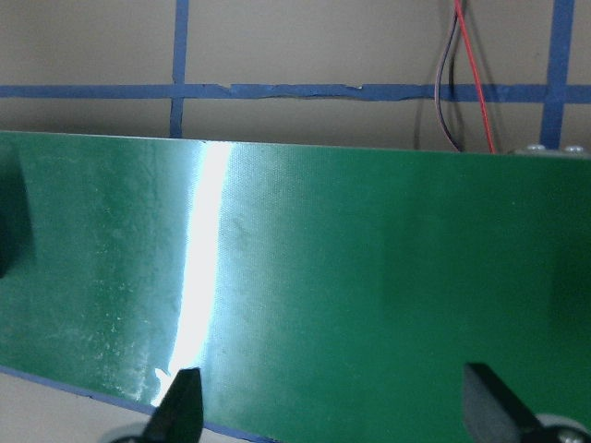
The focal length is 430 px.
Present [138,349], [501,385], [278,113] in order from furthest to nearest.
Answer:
[278,113], [138,349], [501,385]

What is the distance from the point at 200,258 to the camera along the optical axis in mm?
224

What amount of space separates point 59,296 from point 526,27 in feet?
1.012

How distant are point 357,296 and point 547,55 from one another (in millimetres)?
169

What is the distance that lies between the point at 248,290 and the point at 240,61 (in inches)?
6.24

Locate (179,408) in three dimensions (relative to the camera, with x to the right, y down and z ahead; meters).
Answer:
(-0.034, 0.053, 0.120)

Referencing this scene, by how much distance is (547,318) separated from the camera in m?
0.178

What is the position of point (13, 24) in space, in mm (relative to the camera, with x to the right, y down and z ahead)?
(-231, -159, 343)

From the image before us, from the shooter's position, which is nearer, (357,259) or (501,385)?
(501,385)

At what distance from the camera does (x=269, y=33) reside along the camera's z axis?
0.914 ft

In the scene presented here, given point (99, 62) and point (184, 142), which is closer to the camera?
point (184, 142)

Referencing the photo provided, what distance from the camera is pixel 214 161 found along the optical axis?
217mm

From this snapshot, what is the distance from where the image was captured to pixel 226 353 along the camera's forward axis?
22.2 centimetres

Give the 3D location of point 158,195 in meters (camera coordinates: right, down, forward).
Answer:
(-0.075, -0.014, 0.228)

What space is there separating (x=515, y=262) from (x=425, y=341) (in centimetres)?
5.2

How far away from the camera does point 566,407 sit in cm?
17.8

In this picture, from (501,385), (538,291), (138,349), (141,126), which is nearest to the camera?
(501,385)

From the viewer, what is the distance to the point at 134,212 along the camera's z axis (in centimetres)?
23.4

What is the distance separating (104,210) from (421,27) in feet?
0.692

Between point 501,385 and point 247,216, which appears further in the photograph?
point 247,216

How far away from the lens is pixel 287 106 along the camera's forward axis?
0.278 meters

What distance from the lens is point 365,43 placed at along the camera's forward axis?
261 millimetres

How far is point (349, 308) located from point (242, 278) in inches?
2.22
